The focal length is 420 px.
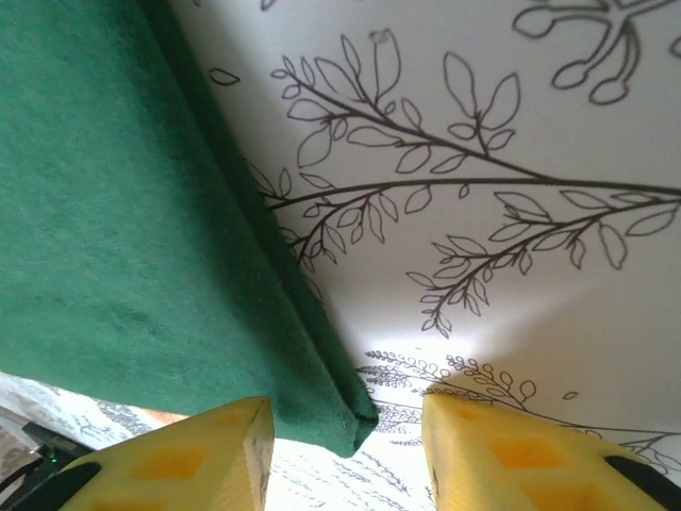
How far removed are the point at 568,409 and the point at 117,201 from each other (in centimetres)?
9.3

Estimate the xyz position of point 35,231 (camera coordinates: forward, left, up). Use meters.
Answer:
(0.103, 0.078, 0.006)

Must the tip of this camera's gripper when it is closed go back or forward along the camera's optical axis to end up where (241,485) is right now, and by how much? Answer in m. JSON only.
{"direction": "back", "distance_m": 0.025}

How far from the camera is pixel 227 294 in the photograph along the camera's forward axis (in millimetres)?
86

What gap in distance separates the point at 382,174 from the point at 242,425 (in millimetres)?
52

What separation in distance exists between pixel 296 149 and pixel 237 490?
5.5cm

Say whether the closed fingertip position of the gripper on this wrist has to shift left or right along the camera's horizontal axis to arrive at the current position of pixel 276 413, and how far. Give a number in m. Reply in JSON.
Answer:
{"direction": "left", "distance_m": 0.020}

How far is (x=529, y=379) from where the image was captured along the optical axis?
0.240 feet

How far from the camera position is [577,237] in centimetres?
5.4

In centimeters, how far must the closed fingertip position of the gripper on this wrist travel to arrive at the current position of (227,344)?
3.3

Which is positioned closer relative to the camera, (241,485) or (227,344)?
(241,485)

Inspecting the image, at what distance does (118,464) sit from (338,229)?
0.051m

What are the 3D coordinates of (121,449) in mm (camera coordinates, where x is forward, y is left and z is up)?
(68, 36, -32)

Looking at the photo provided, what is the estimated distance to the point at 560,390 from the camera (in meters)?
0.071

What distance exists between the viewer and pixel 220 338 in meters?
0.099

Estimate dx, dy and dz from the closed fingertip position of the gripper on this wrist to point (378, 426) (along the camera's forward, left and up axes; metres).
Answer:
(0.015, -0.008, -0.009)

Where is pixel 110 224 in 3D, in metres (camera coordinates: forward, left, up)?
(0.087, 0.050, 0.007)

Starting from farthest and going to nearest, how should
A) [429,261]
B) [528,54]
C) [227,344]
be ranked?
[227,344], [429,261], [528,54]

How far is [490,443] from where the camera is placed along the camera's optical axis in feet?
0.227

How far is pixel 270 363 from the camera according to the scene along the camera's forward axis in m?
0.097

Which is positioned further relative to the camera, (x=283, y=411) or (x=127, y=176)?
(x=283, y=411)

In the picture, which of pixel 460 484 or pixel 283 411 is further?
pixel 283 411

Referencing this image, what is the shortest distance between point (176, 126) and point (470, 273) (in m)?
0.053

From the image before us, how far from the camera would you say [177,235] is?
0.080 meters

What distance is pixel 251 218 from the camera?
0.254ft

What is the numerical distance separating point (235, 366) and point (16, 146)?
6.8cm

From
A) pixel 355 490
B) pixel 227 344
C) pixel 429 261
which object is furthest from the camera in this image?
pixel 355 490
